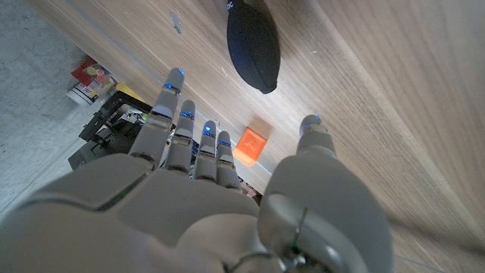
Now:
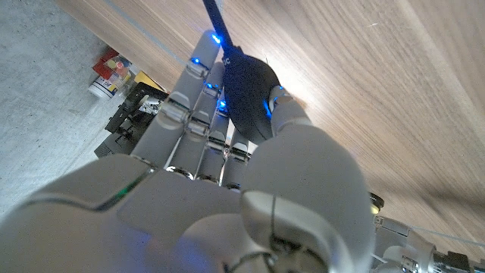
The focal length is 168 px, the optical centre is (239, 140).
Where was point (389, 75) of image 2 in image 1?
[336, 102]
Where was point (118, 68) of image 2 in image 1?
[98, 75]
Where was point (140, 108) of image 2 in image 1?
[123, 117]
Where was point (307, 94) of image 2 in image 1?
[269, 114]
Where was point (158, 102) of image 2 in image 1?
[141, 112]
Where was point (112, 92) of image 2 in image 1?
[92, 99]
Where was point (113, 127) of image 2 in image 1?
[87, 135]
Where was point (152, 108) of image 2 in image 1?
[136, 117]
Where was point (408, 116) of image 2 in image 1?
[360, 142]
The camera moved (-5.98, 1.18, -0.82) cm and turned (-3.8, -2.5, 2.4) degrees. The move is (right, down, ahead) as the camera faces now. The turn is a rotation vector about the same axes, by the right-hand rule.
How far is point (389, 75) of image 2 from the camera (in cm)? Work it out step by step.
Match in image 1: (336, 102)
Lens distortion: small, but non-square pixels can throw off triangulation
Estimated depth ≈ 21.3 cm
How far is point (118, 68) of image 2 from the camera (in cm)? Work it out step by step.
Match in image 1: (98, 75)
Lens distortion: small, but non-square pixels can throw off triangulation
Estimated depth ≈ 80.9 cm
